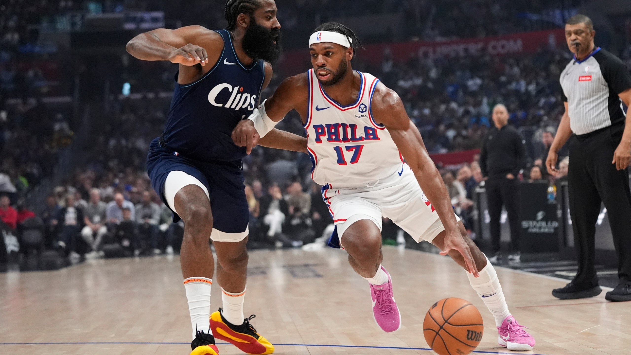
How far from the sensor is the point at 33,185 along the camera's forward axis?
18.2 m

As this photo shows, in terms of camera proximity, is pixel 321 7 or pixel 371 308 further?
pixel 321 7

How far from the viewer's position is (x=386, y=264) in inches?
364

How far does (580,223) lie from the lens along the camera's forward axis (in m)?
5.29

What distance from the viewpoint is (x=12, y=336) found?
179 inches

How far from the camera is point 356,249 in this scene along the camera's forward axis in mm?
3684

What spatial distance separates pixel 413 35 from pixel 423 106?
421 centimetres

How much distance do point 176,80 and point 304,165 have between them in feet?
47.0

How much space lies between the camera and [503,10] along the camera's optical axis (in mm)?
23172

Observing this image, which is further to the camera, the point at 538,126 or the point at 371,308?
the point at 538,126

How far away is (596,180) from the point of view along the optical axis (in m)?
5.12

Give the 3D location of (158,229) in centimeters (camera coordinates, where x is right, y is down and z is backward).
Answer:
(-352, 116, -1357)

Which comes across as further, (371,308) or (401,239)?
(401,239)

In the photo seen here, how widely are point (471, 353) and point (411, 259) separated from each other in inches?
260

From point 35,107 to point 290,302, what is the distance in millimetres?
18349

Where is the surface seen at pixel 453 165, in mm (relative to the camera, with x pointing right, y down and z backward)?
(3666, -318, -16094)

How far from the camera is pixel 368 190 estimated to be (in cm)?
404

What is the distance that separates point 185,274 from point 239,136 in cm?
88

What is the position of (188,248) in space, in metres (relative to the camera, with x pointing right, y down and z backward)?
(-0.69, 0.39, -3.29)

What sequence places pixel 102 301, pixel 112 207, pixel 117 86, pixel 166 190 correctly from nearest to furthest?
pixel 166 190 < pixel 102 301 < pixel 112 207 < pixel 117 86

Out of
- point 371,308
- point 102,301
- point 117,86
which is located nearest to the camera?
point 371,308

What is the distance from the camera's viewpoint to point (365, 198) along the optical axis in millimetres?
4000

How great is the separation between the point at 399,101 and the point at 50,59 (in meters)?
21.2
